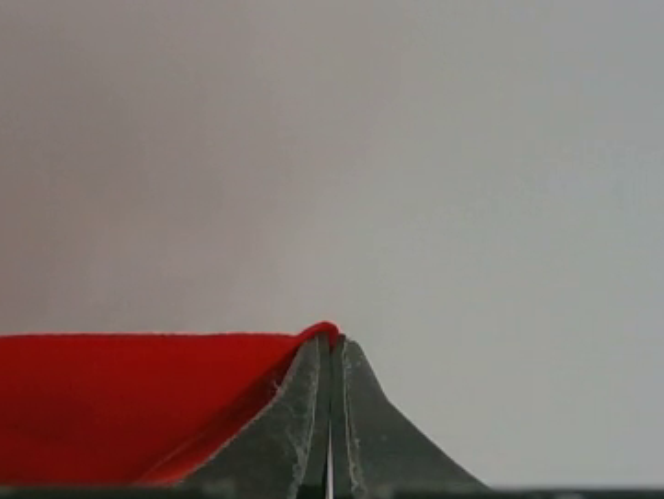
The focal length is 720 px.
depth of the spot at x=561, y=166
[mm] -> 230 mm
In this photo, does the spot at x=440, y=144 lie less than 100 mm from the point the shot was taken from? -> No
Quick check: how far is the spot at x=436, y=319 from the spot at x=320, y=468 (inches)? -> 6.9 in
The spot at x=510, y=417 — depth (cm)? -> 27.4 cm
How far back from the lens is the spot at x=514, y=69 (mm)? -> 218 mm
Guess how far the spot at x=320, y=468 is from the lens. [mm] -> 86 mm
